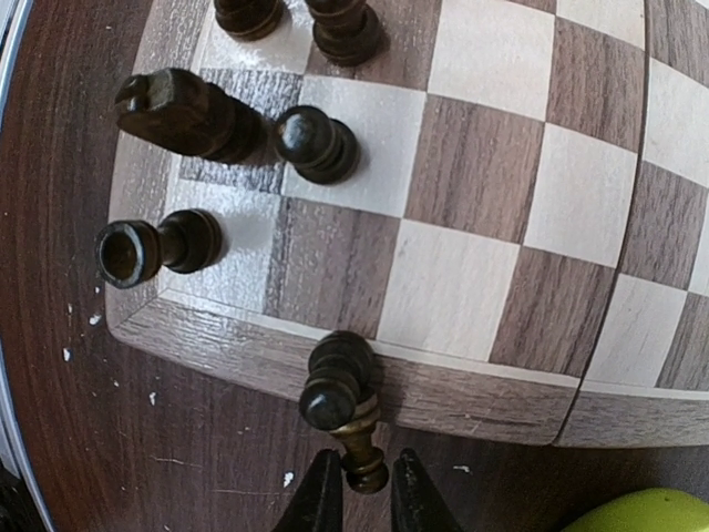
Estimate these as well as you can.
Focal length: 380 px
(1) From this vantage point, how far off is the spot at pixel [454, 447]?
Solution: That's 0.122 m.
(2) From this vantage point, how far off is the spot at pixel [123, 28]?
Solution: That's 0.109 m.
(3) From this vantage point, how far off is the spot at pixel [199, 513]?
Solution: That's 0.143 m.
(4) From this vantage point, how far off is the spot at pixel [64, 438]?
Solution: That's 0.147 m.
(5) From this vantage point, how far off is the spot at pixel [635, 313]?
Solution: That's 0.083 m.
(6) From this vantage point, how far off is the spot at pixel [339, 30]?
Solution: That's 0.067 m.
